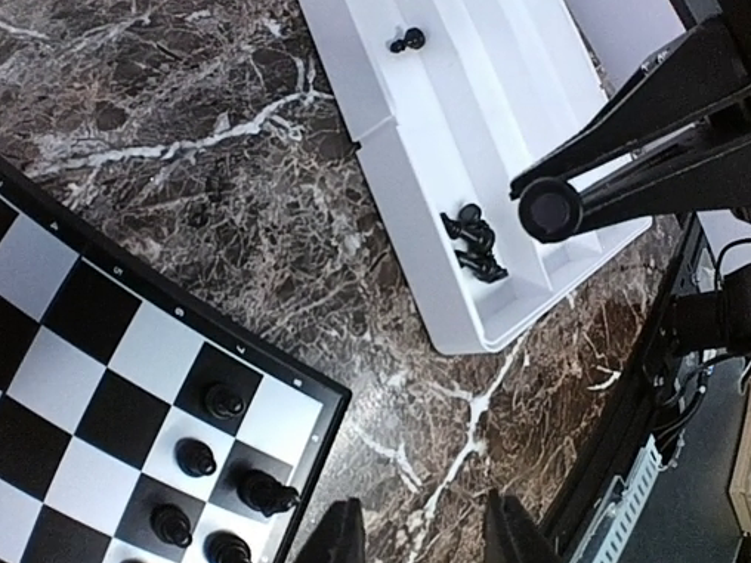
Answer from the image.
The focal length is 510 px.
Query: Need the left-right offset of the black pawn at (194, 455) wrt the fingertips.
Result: left 9.3 centimetres
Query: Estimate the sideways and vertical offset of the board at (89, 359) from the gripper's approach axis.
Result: left 13.1 centimetres, down 2.1 centimetres
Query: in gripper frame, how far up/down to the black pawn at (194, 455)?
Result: down 6.5 centimetres
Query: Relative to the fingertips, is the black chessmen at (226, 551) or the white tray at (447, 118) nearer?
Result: the black chessmen
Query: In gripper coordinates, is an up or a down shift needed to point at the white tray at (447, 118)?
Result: up
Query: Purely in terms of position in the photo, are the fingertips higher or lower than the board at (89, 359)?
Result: lower
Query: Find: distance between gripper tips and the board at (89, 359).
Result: 15.2 centimetres
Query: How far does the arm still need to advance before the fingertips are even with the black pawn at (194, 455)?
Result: 7.1 centimetres
